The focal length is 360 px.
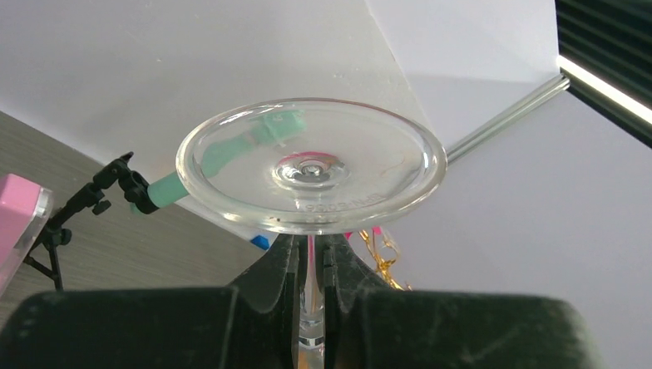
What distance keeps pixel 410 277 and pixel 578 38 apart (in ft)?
7.332

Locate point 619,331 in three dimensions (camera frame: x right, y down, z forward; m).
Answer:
(0.571, 0.285, 0.701)

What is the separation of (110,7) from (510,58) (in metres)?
0.853

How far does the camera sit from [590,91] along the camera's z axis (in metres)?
2.344

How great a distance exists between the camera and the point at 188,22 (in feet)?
1.931

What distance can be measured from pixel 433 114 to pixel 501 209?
11.65 inches

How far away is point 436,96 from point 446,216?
323 mm

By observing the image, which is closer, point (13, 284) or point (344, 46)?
point (13, 284)

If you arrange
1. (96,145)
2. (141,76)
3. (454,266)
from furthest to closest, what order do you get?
(454,266) → (96,145) → (141,76)

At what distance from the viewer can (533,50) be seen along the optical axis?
0.894 m

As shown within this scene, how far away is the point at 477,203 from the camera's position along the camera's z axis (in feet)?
3.142

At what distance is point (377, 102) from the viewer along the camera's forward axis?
0.844 m

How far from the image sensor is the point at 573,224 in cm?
82.2

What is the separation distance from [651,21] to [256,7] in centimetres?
232.9

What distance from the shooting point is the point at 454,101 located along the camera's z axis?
36.34 inches

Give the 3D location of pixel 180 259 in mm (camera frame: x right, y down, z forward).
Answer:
(-292, 152, 710)

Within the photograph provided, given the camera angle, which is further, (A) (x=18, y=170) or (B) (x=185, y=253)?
(B) (x=185, y=253)

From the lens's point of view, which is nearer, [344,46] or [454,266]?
[344,46]

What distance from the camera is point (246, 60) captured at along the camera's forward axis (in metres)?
0.668

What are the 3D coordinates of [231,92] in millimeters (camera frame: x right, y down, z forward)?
(-186, -180, 703)

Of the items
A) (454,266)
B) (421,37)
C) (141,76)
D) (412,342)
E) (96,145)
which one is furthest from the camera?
(454,266)

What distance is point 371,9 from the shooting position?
2.247ft

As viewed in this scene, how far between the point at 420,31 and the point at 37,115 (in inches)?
28.99
